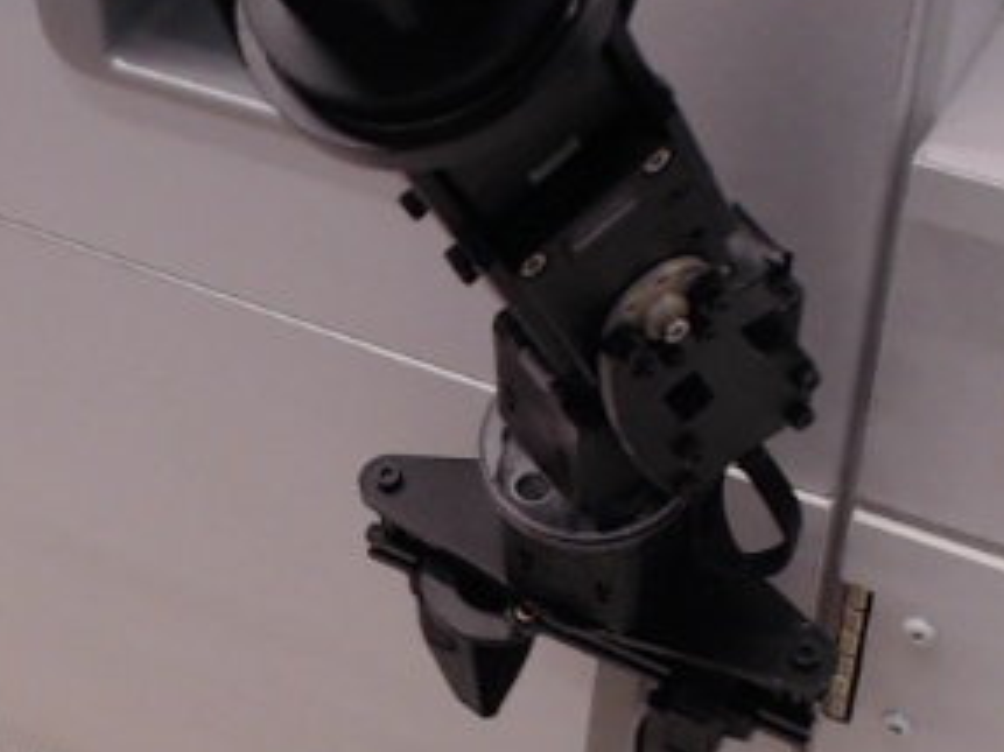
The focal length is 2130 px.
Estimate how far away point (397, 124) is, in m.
0.261
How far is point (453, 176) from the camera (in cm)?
28.3
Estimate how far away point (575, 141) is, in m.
0.292
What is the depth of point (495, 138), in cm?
28.1
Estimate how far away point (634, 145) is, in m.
0.294
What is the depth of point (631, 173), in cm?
29.5
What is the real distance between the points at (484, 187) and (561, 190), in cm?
1.4
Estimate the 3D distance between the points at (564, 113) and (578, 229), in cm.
1.8
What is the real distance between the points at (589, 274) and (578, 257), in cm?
0.5
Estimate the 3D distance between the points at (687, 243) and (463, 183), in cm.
4.5
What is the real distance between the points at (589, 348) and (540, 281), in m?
0.025
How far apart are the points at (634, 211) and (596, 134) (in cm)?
1.3
